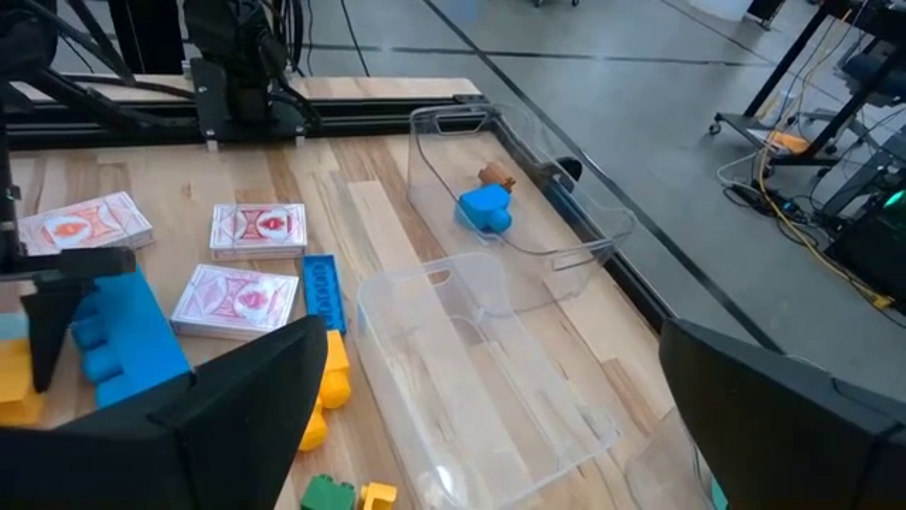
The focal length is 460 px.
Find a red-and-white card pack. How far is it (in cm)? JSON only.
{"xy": [237, 302], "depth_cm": 41.0}
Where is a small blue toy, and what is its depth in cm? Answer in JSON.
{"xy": [128, 342], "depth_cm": 34.8}
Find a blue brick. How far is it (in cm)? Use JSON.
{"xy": [319, 264], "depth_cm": 46.6}
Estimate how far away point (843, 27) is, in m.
3.098
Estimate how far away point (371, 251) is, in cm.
51.6
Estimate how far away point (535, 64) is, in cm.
342.8
